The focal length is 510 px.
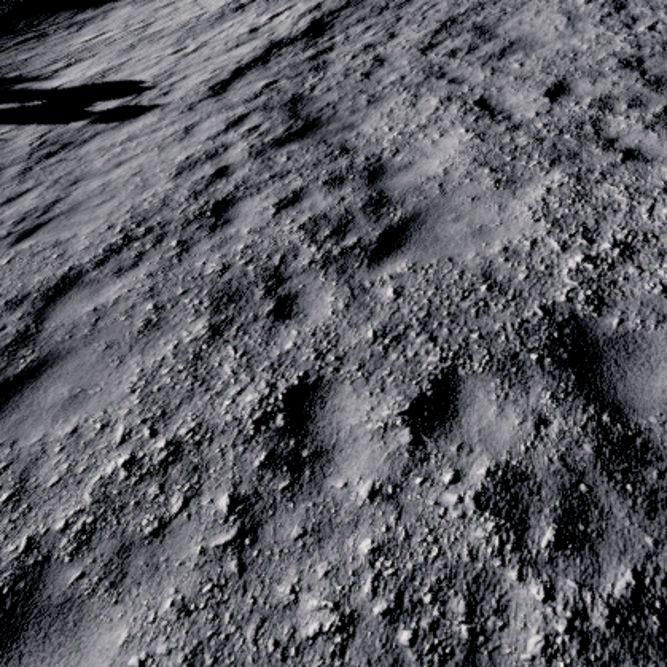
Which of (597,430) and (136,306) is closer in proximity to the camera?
(597,430)

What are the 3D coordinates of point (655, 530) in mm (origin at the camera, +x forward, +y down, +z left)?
(2542, 1071, -1743)

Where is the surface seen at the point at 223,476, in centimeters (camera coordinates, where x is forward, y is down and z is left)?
(364, 101, 74)

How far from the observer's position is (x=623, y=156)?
5324 mm

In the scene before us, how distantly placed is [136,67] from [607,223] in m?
16.6

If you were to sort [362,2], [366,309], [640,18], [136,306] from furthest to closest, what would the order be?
1. [362,2]
2. [640,18]
3. [136,306]
4. [366,309]

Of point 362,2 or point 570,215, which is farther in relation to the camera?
point 362,2

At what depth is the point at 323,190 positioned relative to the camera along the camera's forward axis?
22.2 feet

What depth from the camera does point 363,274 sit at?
507cm

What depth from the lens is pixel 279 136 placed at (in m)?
8.80

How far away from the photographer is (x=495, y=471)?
3070mm

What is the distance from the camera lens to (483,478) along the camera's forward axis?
3.06 m

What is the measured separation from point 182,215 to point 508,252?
4572mm

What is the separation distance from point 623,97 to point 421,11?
789cm

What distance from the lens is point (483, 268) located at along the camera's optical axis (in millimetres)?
4650

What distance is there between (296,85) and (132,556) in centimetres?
999

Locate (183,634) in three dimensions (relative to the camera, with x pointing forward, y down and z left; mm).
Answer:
(2884, 1665, 805)

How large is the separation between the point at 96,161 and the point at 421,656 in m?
10.3

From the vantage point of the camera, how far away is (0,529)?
3869mm

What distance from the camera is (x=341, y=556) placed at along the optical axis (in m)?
2.95

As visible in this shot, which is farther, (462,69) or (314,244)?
(462,69)

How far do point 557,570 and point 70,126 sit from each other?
14.1m

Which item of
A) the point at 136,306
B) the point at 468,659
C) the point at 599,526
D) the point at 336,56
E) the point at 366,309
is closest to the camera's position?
the point at 468,659
